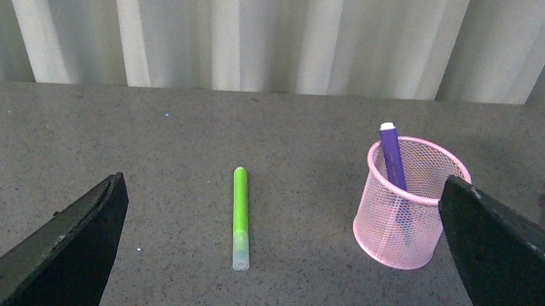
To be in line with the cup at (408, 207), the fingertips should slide 13.2 cm to the right.
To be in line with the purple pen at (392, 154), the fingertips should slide 13.3 cm to the right.
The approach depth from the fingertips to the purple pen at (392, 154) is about 22.2 cm.
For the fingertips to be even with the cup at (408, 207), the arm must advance 16.9 cm.
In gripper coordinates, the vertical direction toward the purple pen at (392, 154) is down.
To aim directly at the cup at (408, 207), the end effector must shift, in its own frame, down.
